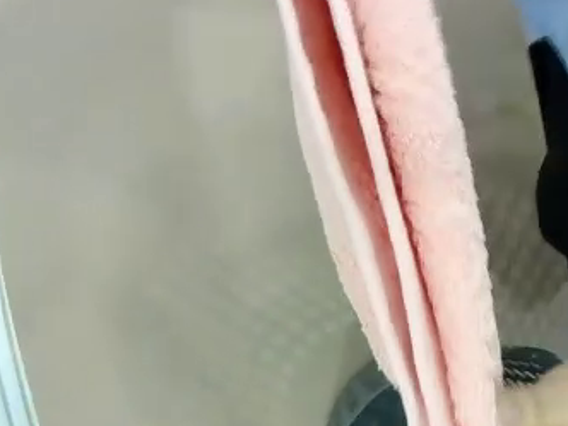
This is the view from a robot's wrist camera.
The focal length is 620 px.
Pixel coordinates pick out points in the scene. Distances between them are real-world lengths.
point-to-point distance the spot at <11, 255>–the spot at <202, 315> ... 21.2 cm.
the spot at <31, 387> camera depth ... 59.5 cm.
the spot at <57, 177> ↔ the spot at <31, 387> distance ... 21.7 cm.
